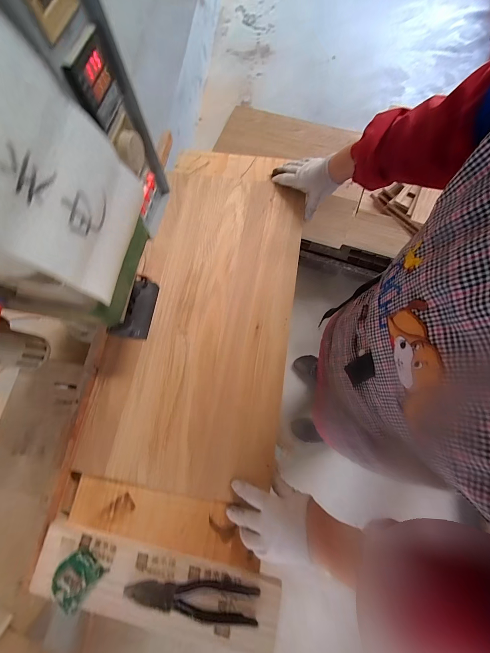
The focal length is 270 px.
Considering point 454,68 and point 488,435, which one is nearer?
point 488,435

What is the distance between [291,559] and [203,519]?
5.83 inches

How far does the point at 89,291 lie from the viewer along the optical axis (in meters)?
0.228

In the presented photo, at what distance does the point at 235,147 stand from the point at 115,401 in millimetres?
1083

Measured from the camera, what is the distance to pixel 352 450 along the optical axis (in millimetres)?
537

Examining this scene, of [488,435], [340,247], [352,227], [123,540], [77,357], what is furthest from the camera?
[340,247]

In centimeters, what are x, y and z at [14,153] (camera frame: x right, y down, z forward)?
(-13.5, -10.2, 15.8)

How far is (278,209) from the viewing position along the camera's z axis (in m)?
0.580

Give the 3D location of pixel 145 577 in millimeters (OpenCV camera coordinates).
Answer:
(-146, 369, 396)

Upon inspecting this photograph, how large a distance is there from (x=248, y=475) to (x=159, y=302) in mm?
347

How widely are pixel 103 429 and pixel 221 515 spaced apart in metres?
0.242

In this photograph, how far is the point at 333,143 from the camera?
1077 millimetres

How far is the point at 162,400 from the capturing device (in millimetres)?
475

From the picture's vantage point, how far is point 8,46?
15.1cm

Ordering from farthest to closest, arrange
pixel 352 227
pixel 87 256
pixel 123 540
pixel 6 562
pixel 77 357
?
1. pixel 352 227
2. pixel 6 562
3. pixel 77 357
4. pixel 123 540
5. pixel 87 256

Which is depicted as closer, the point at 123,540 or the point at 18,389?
the point at 123,540

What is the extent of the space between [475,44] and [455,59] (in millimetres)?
141

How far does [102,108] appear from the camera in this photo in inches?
8.96

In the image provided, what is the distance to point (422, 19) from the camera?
177.0 centimetres

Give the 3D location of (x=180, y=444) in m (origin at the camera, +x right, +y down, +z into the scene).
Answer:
(-0.108, 0.199, 0.453)

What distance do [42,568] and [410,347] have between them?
0.593m

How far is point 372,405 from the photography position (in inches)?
14.68
